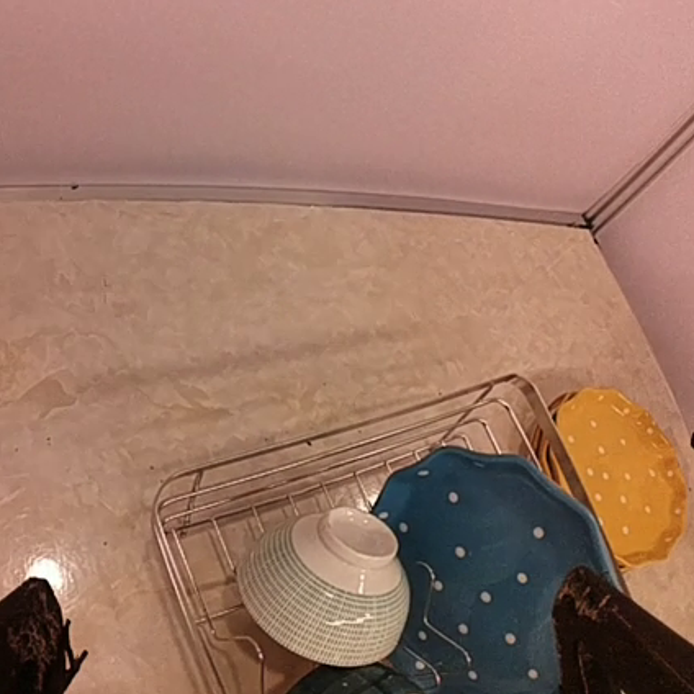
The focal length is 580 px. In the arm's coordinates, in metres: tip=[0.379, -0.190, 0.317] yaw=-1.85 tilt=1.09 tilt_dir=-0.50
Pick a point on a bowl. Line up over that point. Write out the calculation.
Bowl: at (321, 581)
Spot straight below the gripper: (131, 647)
Error right in the picture ~ 0.088 m
Error up in the picture ~ 0.038 m
Picture right, in the arm's axes = (cos(yaw), sin(yaw)) = (cos(-1.85), sin(-1.85)) = (-0.276, -0.961)
Picture up, in the arm's axes = (-sin(yaw), cos(yaw)) = (0.961, -0.276)
Move = error right * picture right + error up * picture up = 0.088 * (-0.276, -0.961) + 0.038 * (0.961, -0.276) = (0.012, -0.095) m
Target = tip + move = (0.379, -0.190) + (0.012, -0.095) = (0.391, -0.285) m
Length of the move = sqrt(0.012**2 + (-0.095)**2) = 0.096 m
Lined up before moving (within 0.02 m)? 0.096 >= 0.02, so no
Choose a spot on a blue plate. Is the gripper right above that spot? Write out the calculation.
Blue plate: at (491, 537)
Spot straight below the gripper: (131, 647)
Error right in the picture ~ 0.187 m
Error up in the picture ~ 0.059 m
Picture right, in the arm's axes = (cos(yaw), sin(yaw)) = (cos(-1.85), sin(-1.85)) = (-0.276, -0.961)
Picture up, in the arm's axes = (-sin(yaw), cos(yaw)) = (0.961, -0.276)
Move = error right * picture right + error up * picture up = 0.187 * (-0.276, -0.961) + 0.059 * (0.961, -0.276) = (0.005, -0.196) m
Target = tip + move = (0.379, -0.190) + (0.005, -0.196) = (0.384, -0.386) m
Length of the move = sqrt(0.005**2 + (-0.196)**2) = 0.196 m
Lined up (within 0.02 m)? 0.196 >= 0.02, so no
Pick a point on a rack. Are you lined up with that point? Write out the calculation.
Rack: at (220, 504)
Spot straight below the gripper: (131, 647)
Error right in the picture ~ 0.057 m
Error up in the picture ~ 0.109 m
Picture right, in the arm's axes = (cos(yaw), sin(yaw)) = (cos(-1.85), sin(-1.85)) = (-0.276, -0.961)
Picture up, in the arm's axes = (-sin(yaw), cos(yaw)) = (0.961, -0.276)
Move = error right * picture right + error up * picture up = 0.057 * (-0.276, -0.961) + 0.109 * (0.961, -0.276) = (0.089, -0.085) m
Target = tip + move = (0.379, -0.190) + (0.089, -0.085) = (0.468, -0.275) m
Length of the move = sqrt(0.089**2 + (-0.085)**2) = 0.123 m
Lined up (within 0.02 m)? 0.123 >= 0.02, so no
